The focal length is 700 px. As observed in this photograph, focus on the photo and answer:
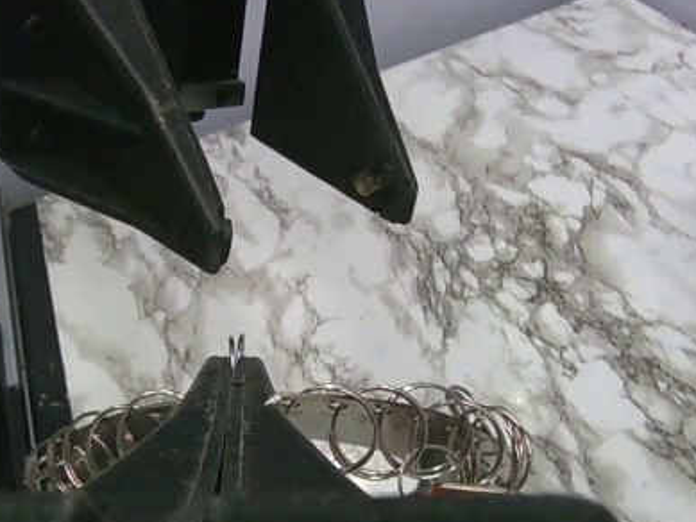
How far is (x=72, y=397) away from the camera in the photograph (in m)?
0.542

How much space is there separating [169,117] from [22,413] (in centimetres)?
47.4

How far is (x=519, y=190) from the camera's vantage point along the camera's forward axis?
649 millimetres

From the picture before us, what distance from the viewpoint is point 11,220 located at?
0.713 meters

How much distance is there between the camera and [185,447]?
0.301 ft

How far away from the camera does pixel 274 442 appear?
0.309ft

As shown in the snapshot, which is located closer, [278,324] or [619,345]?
[619,345]

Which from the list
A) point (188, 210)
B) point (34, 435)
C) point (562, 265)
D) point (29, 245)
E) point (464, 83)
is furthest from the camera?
point (464, 83)

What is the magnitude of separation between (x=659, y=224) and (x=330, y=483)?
584 millimetres

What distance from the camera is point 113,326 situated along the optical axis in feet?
1.937

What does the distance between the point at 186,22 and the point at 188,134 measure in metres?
0.070

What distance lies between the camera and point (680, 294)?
553 millimetres

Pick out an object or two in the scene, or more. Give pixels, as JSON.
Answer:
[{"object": "ring", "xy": [423, 429]}]

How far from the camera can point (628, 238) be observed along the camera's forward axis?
1.957ft

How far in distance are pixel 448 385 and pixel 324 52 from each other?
353 millimetres

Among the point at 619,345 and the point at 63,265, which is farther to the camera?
the point at 63,265

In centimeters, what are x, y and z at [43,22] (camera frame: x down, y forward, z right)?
(-5.9, 16.7, -7.5)

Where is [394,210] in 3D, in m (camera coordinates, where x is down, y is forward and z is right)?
(-0.014, 0.201, 0.013)
